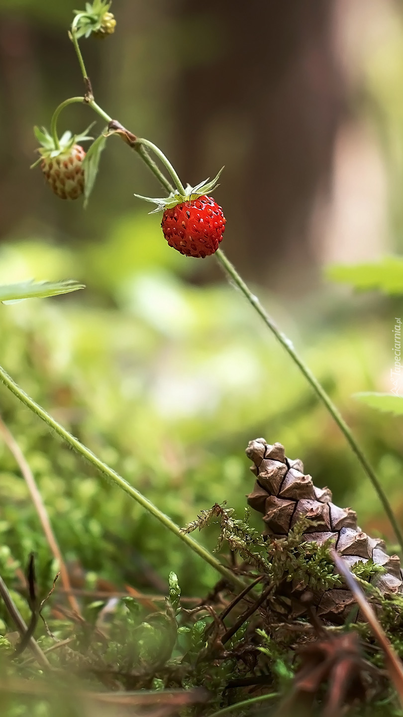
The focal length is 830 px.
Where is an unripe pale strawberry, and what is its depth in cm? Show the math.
Location: (62, 163)
Edge pixels: (42, 128), (73, 198)
Apparent size = √((73 - 42)² + (198 - 128)²) = 77 px
Physical size ≈ 1.4 cm
Depth = focal length × physical size / apparent size = 830 × 1.4 / 77 = 15.1 cm
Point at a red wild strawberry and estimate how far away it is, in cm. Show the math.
Location: (192, 219)
Edge pixels: (179, 182), (205, 256)
Apparent size = √((205 - 179)² + (256 - 182)²) = 78 px
Physical size ≈ 1.3 cm
Depth = focal length × physical size / apparent size = 830 × 1.3 / 78 = 13.8 cm
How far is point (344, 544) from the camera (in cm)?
13.9
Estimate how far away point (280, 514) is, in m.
0.138
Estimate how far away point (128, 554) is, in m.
0.214
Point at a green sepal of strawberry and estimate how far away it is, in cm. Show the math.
Location: (181, 197)
Edge pixels: (138, 198), (217, 181)
Apparent size = √((217 - 138)² + (198 - 181)²) = 81 px
Physical size ≈ 1.4 cm
Depth = focal length × physical size / apparent size = 830 × 1.4 / 81 = 14.3 cm
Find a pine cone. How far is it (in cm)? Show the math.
Location: (326, 520)
Edge pixels: (247, 446), (383, 593)
Apparent size = √((383 - 247)² + (593 - 446)²) = 200 px
Physical size ≈ 3.3 cm
Depth = focal length × physical size / apparent size = 830 × 3.3 / 200 = 13.7 cm
